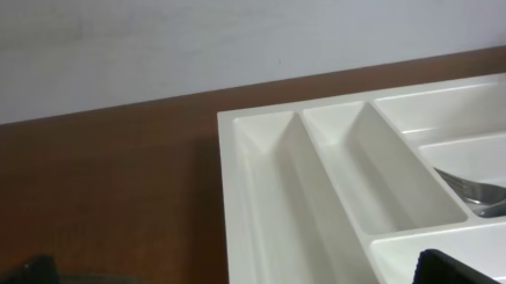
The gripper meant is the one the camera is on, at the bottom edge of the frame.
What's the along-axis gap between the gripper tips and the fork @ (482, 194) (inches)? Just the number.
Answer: 8.4
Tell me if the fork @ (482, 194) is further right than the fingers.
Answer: yes
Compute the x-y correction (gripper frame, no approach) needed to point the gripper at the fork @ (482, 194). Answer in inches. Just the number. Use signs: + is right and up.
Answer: (8.7, -4.8)
